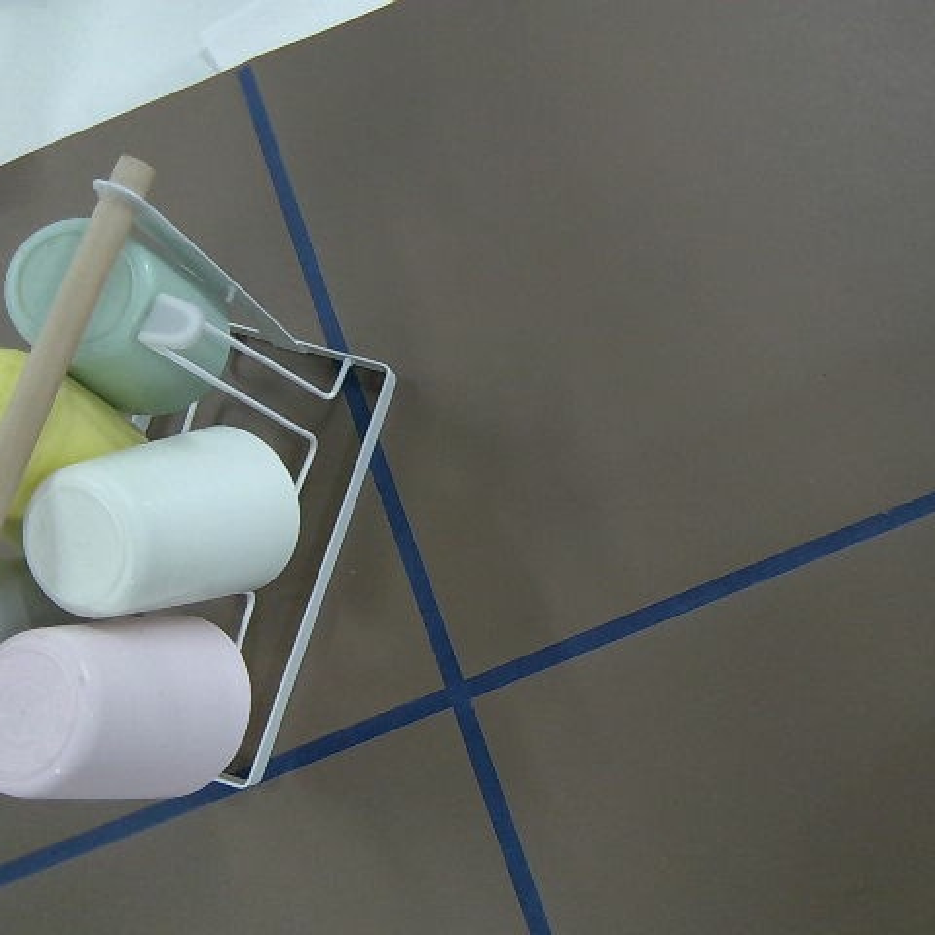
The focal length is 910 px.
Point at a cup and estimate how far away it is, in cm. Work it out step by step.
Position in the image: (186, 517)
Endpoints: (141, 446), (181, 603)
Size in pixels = √((181 - 141)² + (603 - 446)²) = 162 px
Actual size ≈ 6.3 cm
Distance from the camera = focal length · actual size / size in pixels = 910 · 6.3 / 162 = 35.4 cm
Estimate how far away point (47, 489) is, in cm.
33.2
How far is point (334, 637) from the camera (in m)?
0.47
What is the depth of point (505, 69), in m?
0.54
